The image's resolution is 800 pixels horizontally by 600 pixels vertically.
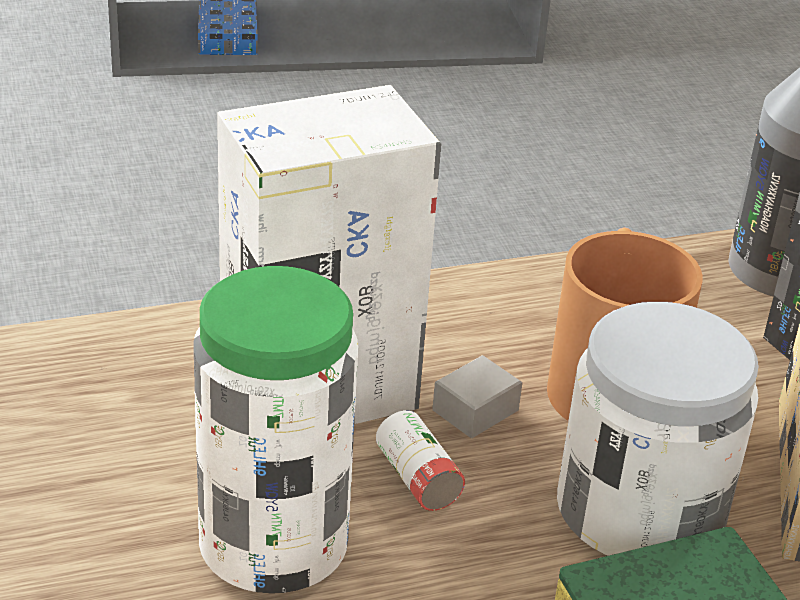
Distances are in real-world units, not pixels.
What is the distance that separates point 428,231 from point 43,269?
1.291m

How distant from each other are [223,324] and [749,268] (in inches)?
16.27

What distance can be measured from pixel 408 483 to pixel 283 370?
154mm

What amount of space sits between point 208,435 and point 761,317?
1.292 feet

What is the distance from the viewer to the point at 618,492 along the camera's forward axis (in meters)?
0.710

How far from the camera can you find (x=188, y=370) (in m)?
0.839

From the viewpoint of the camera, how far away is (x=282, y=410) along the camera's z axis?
25.07 inches

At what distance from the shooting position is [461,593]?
717 millimetres

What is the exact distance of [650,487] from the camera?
70.1 centimetres

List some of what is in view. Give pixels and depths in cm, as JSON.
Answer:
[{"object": "battery", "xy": [420, 460], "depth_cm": 75.4}, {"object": "block", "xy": [477, 396], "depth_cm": 80.1}]

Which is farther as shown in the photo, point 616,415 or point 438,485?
point 438,485

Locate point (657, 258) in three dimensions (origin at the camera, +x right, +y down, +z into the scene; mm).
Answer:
(140, -23, 822)

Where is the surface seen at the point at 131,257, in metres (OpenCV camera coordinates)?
(-0.353, -0.056, 1.986)

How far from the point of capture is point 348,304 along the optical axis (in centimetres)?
65.4

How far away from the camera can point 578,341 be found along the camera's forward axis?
792 mm

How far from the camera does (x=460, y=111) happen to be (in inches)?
92.66

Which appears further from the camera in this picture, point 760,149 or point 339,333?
point 760,149

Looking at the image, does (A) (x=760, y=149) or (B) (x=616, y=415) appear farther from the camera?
(A) (x=760, y=149)
